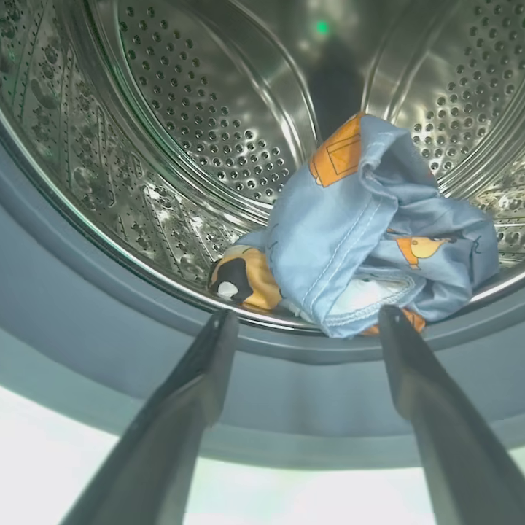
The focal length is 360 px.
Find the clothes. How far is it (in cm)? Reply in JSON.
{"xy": [361, 233], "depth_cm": 16.6}
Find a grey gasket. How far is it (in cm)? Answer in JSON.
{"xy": [32, 291], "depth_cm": 12.3}
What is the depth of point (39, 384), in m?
0.117
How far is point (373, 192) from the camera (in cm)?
15.9
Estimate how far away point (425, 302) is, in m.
0.180
